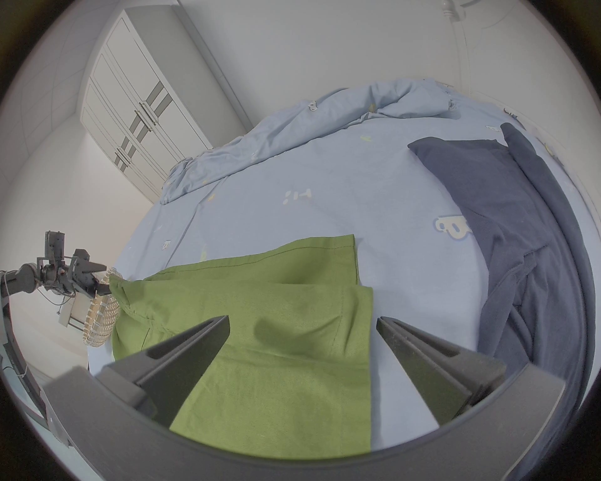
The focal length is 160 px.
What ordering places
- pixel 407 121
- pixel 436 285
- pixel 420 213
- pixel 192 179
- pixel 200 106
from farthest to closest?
pixel 200 106, pixel 192 179, pixel 407 121, pixel 420 213, pixel 436 285

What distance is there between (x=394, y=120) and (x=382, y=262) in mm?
424

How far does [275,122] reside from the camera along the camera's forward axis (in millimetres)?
486

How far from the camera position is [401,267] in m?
0.137

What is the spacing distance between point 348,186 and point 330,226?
79 millimetres

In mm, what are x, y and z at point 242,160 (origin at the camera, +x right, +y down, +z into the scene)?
(-182, -253, 465)

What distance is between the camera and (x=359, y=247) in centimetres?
16.7

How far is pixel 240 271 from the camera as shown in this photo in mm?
204

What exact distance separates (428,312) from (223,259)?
26.1 centimetres

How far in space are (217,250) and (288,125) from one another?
40.2cm

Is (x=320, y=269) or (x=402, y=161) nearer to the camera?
(x=320, y=269)

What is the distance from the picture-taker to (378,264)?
0.490 feet

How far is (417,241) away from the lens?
145mm

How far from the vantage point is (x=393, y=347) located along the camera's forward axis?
0.070 m

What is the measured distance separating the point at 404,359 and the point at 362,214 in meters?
0.164

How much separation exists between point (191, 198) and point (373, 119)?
0.652m

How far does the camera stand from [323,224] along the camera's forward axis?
20.5 centimetres

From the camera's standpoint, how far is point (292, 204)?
0.253m

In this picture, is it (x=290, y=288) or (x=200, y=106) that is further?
(x=200, y=106)

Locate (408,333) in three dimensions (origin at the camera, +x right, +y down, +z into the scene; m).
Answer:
(0.054, 0.046, 0.064)

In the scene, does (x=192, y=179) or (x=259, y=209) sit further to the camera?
(x=192, y=179)

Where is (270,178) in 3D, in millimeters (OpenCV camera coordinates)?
(-65, -137, 342)

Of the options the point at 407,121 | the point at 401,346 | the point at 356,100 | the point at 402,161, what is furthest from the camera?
the point at 356,100
